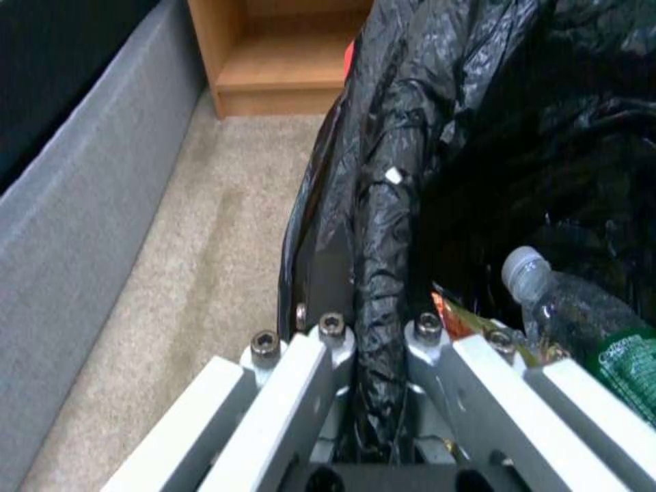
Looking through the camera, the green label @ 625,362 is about 174 mm away.
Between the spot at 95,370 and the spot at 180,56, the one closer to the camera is the spot at 95,370.
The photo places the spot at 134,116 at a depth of 590 mm.
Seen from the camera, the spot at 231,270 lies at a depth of 562 mm.
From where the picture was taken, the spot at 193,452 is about 66 mm away.
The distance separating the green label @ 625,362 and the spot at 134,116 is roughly 687 mm.
